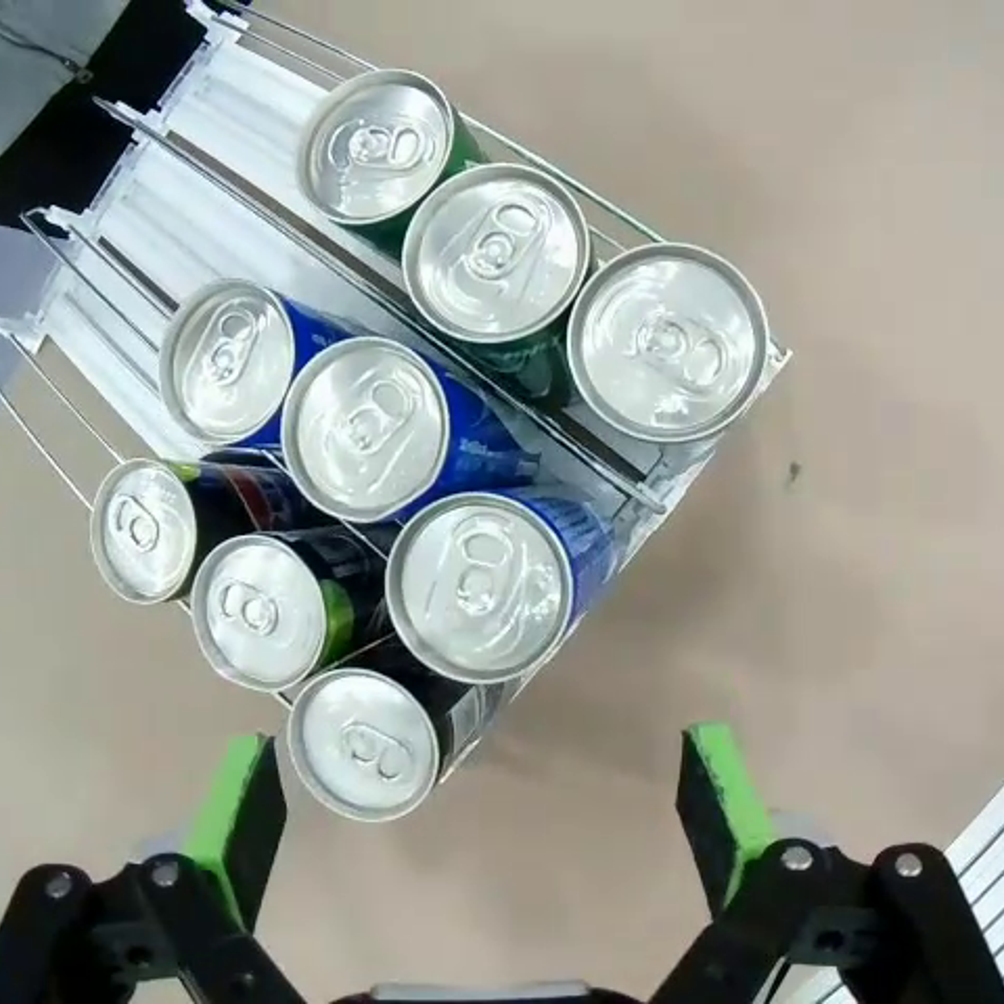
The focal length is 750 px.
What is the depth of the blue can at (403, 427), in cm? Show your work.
Actual size ≈ 4.9 cm
Edge pixels: (378, 336), (424, 504)
Size in the image = √((424 − 378)² + (504 − 336)²) = 174 px
Distance from the camera = focal length × actual size / size in the image = 750 × 4.9 / 174 = 21.1 cm
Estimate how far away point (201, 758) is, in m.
0.39
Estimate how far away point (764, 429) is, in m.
0.31
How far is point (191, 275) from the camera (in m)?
0.38
